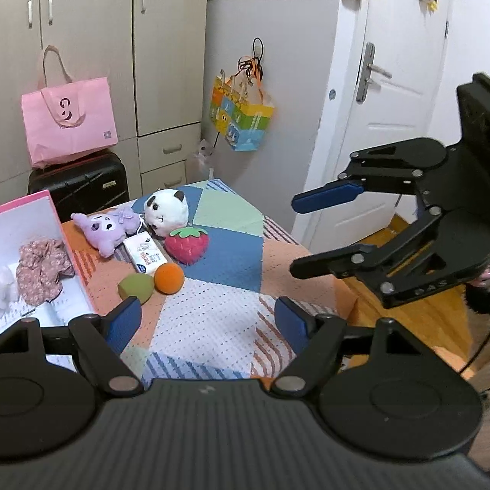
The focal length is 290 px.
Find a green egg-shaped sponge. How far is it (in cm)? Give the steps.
Position in the image: (134, 288)
Edge pixels: (117, 288), (154, 288)
Apparent span = 154 − 117 = 37 px
Physical span ≈ 4.7 cm
Distance from the camera = focal length × physical span ÷ apparent span = 290 × 4.7 ÷ 37 = 36.8 cm
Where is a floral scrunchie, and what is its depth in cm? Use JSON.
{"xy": [43, 266], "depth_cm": 34.3}
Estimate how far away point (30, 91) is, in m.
0.742
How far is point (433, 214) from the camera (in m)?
0.129
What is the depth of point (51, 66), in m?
0.737
